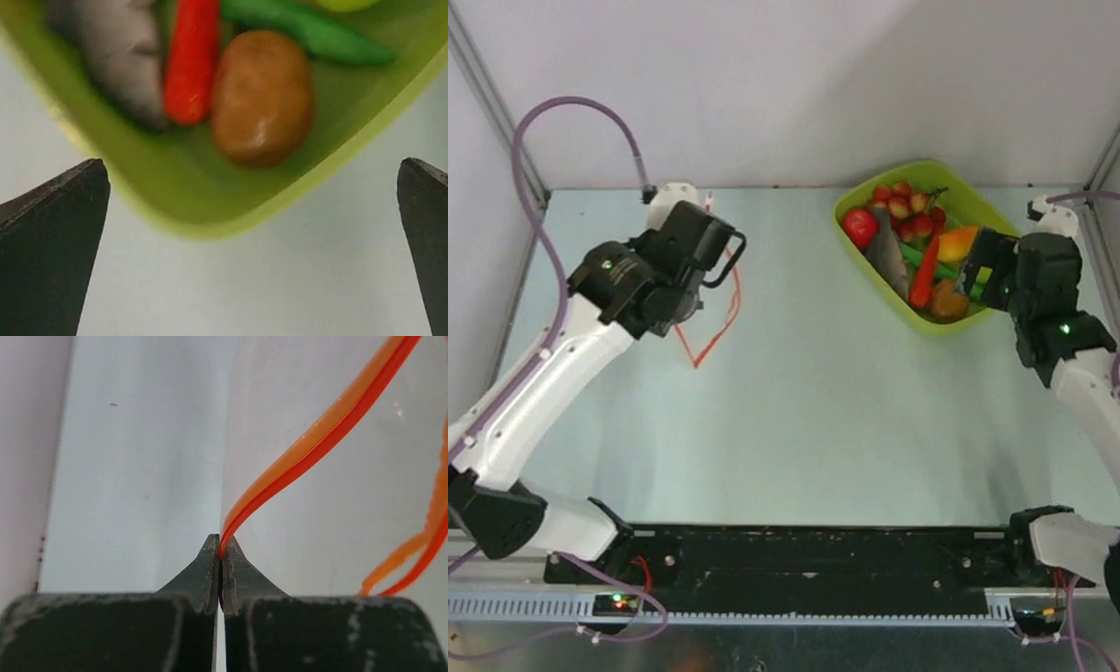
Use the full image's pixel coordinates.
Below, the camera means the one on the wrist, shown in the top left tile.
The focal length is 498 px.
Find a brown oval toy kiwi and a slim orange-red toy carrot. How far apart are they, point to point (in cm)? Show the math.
Brown oval toy kiwi: pixel (261, 98), depth ≈ 30.2 cm
Slim orange-red toy carrot: pixel (196, 20), depth ≈ 33.9 cm
Gap across the image ≈ 7.0 cm
Depth gap = 33.9 - 30.2 = 3.7 cm
Total distance = √(gap across the image² + depth gap²) = √(7.0² + 3.7²) = 7.9 cm
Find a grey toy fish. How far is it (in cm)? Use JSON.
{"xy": [101, 8], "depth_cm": 35.2}
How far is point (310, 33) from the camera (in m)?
0.341
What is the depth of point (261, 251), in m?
0.340
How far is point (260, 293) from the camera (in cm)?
33.4
